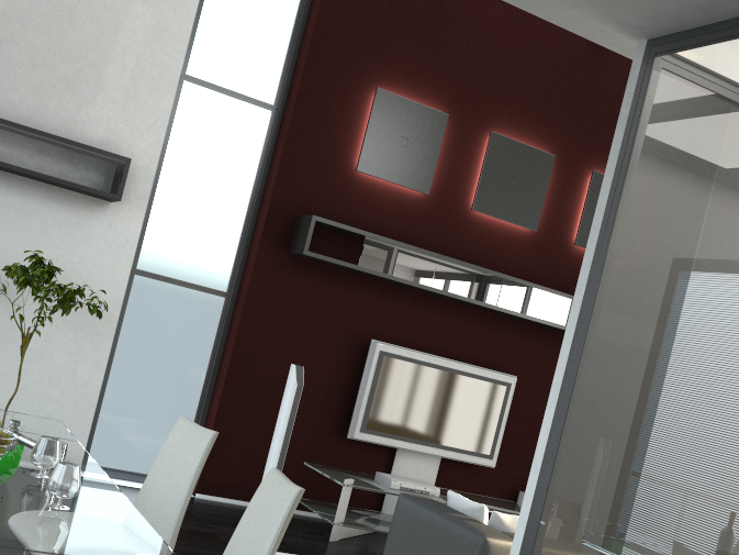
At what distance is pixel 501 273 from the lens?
8409mm

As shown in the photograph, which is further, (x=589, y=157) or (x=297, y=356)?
(x=589, y=157)

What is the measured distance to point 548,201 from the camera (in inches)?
338

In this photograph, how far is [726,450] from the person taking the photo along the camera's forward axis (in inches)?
107

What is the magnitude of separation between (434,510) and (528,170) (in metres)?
3.97

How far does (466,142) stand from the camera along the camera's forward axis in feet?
26.9

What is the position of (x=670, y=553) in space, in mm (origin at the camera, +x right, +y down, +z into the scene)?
(863, 791, 2787)

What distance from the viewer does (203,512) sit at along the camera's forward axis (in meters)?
6.80

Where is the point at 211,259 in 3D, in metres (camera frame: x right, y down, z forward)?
(-1.22, -0.13, 7.49)

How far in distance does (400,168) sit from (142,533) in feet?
17.8

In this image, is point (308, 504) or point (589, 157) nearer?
point (308, 504)

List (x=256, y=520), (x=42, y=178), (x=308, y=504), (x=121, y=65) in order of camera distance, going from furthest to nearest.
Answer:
1. (x=308, y=504)
2. (x=121, y=65)
3. (x=42, y=178)
4. (x=256, y=520)

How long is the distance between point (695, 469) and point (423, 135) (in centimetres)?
545

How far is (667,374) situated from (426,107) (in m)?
5.25

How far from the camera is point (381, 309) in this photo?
7.91 metres

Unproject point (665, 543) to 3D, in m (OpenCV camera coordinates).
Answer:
(0.86, 0.77, 2.81)

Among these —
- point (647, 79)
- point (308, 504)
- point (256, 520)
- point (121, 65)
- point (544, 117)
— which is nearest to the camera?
point (256, 520)

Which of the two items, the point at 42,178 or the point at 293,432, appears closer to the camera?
the point at 42,178

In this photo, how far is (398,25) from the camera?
7.87 metres

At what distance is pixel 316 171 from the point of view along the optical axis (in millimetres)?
7609

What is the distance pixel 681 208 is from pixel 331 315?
4.80 meters

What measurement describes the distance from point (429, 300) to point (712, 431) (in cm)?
536

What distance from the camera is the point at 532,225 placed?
8461mm
